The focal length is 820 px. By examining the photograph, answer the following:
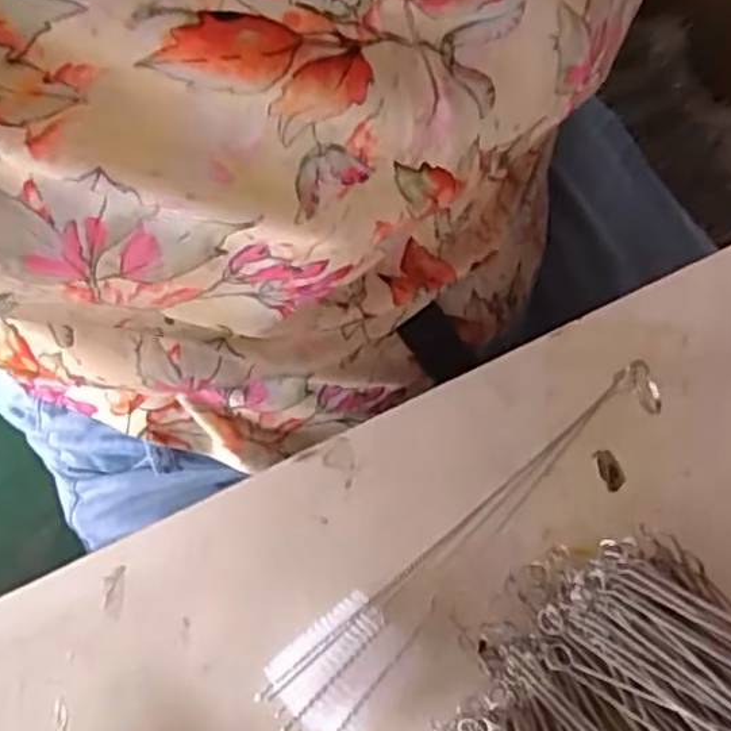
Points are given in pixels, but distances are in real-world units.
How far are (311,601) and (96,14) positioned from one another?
0.233 metres

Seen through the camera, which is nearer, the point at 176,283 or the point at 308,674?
the point at 176,283

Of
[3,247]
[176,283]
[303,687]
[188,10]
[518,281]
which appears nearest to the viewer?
[188,10]

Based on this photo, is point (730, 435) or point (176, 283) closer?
point (176, 283)

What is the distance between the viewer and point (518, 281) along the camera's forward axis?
41.7cm

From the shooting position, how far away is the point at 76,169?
0.642ft

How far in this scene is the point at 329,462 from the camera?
0.355 meters

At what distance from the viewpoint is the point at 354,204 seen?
25.4 centimetres

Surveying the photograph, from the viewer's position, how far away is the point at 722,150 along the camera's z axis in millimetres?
1000

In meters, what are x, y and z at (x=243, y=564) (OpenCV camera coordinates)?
(-0.051, 0.083, 0.340)

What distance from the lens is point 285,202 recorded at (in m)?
0.237

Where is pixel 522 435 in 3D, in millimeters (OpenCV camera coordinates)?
(69, 31, 359)

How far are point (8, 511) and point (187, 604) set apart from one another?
2.819 ft

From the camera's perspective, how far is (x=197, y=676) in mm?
325

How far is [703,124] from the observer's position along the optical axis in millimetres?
1009

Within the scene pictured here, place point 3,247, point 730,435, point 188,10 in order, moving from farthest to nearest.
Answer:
point 730,435 → point 3,247 → point 188,10

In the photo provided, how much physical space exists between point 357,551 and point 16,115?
0.219 metres

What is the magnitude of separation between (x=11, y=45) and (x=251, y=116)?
6.1cm

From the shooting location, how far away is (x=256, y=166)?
0.226 m

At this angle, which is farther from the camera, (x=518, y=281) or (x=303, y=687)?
(x=518, y=281)

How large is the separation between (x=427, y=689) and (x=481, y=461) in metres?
0.097

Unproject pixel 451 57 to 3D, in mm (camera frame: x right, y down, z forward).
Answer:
(26, -92, 247)

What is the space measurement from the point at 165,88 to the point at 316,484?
19.2 cm
